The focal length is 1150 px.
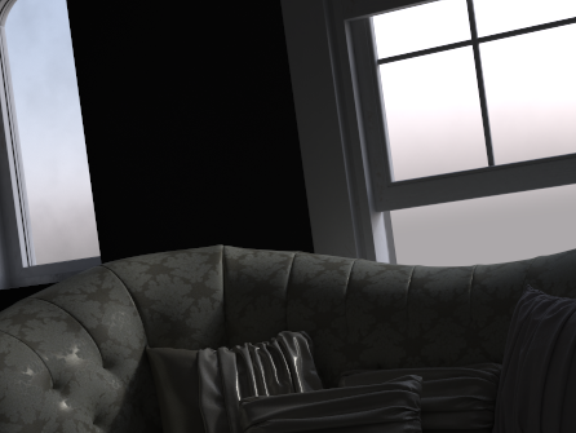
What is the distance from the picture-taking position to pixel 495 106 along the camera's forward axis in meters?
4.04

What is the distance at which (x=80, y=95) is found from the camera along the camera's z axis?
5.02 meters

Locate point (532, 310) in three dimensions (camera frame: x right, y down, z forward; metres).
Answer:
(0.67, 0.26, 3.11)

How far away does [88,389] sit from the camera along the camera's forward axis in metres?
3.40

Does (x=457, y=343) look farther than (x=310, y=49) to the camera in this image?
No

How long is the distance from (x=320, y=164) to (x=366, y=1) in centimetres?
62

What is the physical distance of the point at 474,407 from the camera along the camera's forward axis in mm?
3203

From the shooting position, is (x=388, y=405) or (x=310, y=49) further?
(x=310, y=49)

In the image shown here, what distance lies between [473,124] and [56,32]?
7.66 feet

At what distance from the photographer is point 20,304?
3.55 meters

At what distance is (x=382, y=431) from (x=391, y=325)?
0.52 m

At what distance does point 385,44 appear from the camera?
13.9 ft

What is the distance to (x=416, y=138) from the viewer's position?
420cm

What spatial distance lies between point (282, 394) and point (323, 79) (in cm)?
143

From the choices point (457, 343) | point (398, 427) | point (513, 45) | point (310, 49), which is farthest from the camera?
point (310, 49)

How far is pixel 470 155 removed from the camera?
409cm

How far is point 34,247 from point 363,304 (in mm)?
2514

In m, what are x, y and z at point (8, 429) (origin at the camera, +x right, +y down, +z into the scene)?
(-0.76, 0.58, 3.13)

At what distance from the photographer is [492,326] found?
338 centimetres

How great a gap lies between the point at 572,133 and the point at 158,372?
1.62 m

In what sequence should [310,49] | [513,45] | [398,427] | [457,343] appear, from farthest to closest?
[310,49]
[513,45]
[457,343]
[398,427]

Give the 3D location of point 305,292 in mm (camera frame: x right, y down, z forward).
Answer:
(57, 247, 3710)

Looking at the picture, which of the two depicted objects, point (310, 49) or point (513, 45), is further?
point (310, 49)
